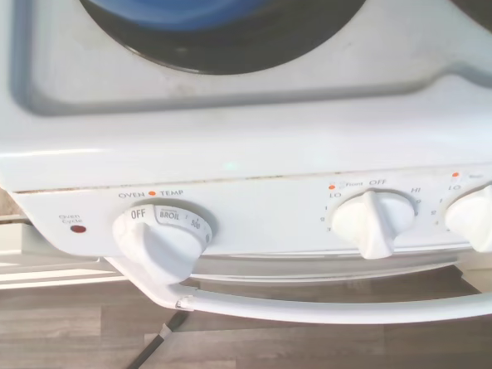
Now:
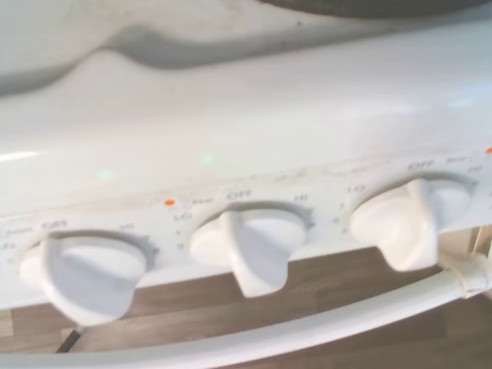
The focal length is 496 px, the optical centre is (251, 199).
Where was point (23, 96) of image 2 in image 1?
[403, 96]
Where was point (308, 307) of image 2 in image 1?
[375, 339]
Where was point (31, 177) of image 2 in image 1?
[396, 145]
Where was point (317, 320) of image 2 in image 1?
[487, 296]
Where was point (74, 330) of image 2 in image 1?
[158, 335]
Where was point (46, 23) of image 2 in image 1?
[405, 56]
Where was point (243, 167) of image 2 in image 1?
out of view
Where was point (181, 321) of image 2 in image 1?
[254, 339]
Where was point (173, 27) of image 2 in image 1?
[482, 64]
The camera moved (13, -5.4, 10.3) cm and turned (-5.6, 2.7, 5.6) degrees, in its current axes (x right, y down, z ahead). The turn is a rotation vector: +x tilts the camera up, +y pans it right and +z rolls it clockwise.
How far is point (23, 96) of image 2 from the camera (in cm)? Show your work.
In image 1: (403, 96)
Lens distortion: small
Corrected for the turn = (403, 96) rotated by (5.6, -2.7, -5.6) degrees = (368, 32)
Disparity in x = 368 - 23 = 345 px
Pixels from centre = 368 - 251 = 117 px
Depth = (focal length × move right - pixels from centre × move ahead) / disparity = (496 × 13 - 117 × 10.3) / 345 = (6448 - 1205.1) / 345 = 5242.9 / 345 = 15.2 cm
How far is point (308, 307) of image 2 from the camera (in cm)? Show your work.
In image 1: (375, 339)
Lens distortion: small
Corrected for the turn = (375, 339) rotated by (5.6, -2.7, -5.6) degrees = (358, 276)
Disparity in x = 358 - 308 = 50 px
Pixels from centre = 358 - 251 = 107 px
Depth = (focal length × move right - pixels from centre × move ahead) / disparity = (496 × 13 - 107 × 10.3) / 50 = (6448 - 1102.1) / 50 = 5345.9 / 50 = 106.9 cm
